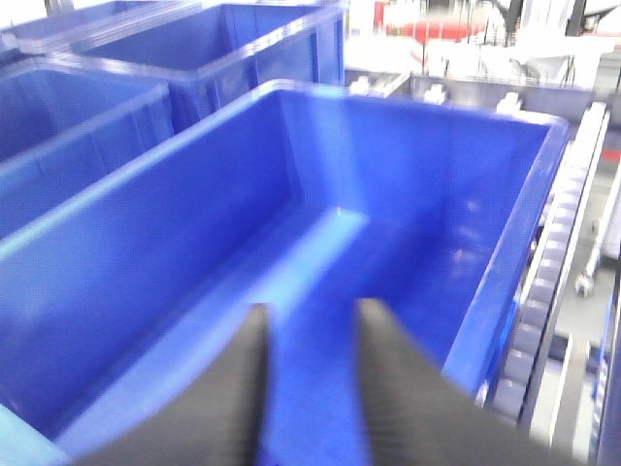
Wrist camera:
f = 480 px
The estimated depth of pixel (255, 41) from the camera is 44 inches.
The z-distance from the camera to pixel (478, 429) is 3 inches.
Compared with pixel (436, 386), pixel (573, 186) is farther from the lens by 24 inches.
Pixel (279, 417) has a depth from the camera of 16 inches.
